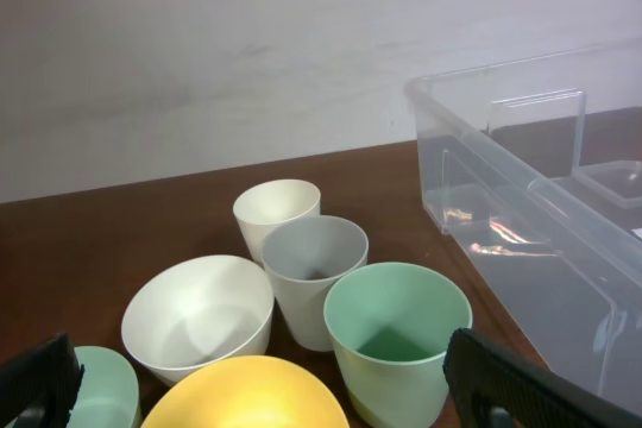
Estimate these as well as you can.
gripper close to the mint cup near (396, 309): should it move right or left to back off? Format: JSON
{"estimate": "left"}

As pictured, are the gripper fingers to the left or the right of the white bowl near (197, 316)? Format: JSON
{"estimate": "right"}

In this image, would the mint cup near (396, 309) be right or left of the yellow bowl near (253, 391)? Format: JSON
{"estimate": "right"}

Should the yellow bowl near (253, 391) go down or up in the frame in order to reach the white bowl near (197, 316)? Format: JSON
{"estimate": "up"}

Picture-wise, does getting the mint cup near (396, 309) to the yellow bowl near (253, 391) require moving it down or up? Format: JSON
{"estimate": "down"}

